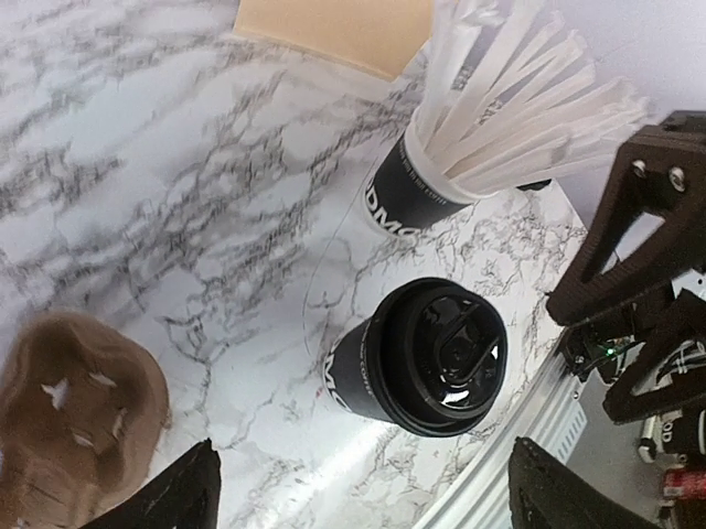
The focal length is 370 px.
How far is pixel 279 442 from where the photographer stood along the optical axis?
0.794ft

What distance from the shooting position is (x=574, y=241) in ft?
1.680

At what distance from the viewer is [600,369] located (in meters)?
0.450

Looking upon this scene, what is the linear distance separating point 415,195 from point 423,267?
0.317ft

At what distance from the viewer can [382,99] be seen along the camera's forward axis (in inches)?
16.16

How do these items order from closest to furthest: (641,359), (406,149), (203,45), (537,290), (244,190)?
(641,359) < (406,149) < (244,190) < (203,45) < (537,290)

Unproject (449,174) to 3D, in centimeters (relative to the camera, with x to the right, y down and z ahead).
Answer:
(6.3, -6.9, 25.2)

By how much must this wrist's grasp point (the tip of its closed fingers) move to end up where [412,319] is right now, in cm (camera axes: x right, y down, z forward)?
(2.4, -3.0, 8.5)

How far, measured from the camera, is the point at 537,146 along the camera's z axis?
188 mm

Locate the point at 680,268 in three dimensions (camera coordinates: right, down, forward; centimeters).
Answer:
(9.2, -0.1, 8.0)

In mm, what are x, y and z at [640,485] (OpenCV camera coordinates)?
(473, 360, 433)

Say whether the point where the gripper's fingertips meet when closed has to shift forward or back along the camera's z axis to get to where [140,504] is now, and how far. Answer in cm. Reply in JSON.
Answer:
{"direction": "back", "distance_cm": 3.4}

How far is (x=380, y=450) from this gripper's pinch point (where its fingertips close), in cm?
20.1

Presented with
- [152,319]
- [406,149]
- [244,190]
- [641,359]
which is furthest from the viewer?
[244,190]

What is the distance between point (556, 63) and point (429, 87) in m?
0.106

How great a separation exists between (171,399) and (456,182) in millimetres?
244

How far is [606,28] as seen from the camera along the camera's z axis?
420mm

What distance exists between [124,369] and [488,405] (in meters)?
0.207

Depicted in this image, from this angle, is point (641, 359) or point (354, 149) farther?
point (354, 149)

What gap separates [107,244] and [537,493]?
286 mm

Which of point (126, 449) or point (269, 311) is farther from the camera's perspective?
point (269, 311)

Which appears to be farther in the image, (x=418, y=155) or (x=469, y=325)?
(x=418, y=155)

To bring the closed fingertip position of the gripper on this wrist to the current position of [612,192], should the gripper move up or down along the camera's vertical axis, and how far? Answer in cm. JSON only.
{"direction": "up", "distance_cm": 8.2}

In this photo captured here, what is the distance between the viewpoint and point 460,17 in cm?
15.6

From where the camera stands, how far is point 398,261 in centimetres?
34.0

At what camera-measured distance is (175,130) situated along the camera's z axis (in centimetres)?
28.0

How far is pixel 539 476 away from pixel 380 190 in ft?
0.857
